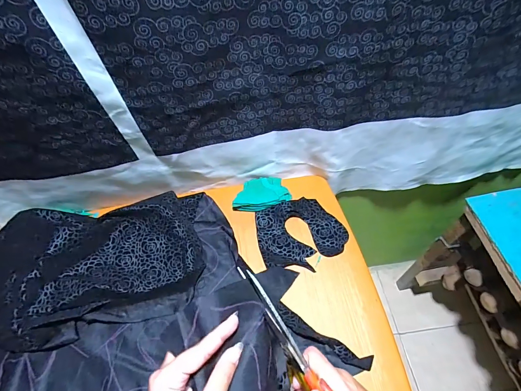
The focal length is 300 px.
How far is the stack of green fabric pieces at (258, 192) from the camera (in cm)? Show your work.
Edge pixels: (232, 207), (287, 188)
Real size ≈ 12.1 cm
Apparent size = √((287 - 232)² + (207 - 188)²) = 58 px
Depth = focal length · real size / apparent size = 300 · 12.1 / 58 = 62.6 cm
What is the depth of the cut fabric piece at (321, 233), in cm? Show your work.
Edge pixels: (256, 235), (349, 235)
Real size ≈ 18.0 cm
Apparent size = 349 - 256 = 93 px
Depth = focal length · real size / apparent size = 300 · 18.0 / 93 = 58.1 cm
